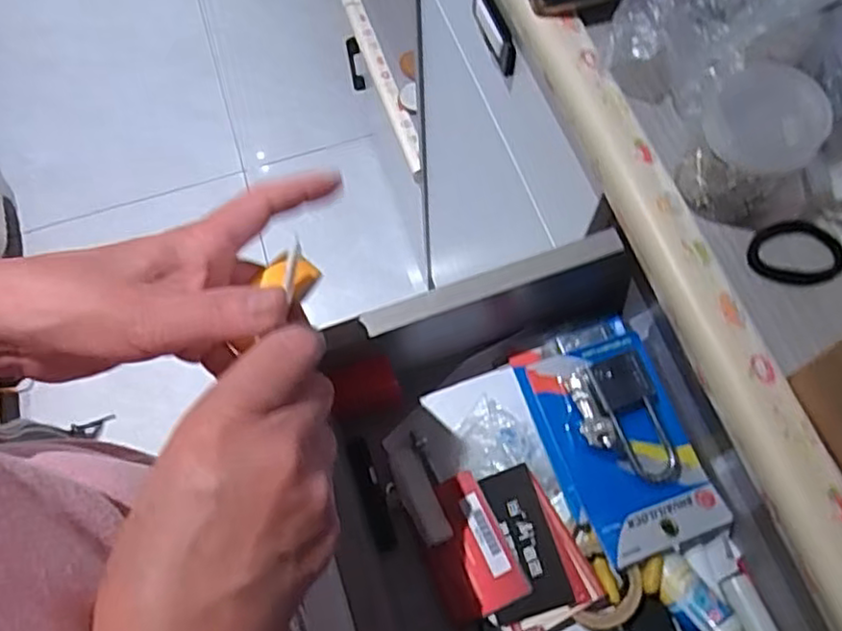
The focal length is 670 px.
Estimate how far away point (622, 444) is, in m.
0.421
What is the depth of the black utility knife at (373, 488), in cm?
47.1
